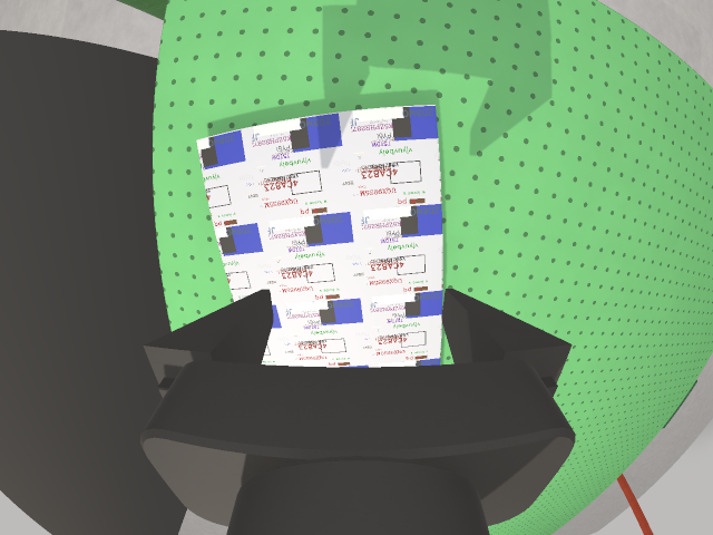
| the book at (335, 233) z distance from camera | 22.4 centimeters |
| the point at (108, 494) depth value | 46.9 centimeters |
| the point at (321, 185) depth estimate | 21.1 centimeters |
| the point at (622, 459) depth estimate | 41.0 centimeters |
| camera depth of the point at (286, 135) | 19.7 centimeters |
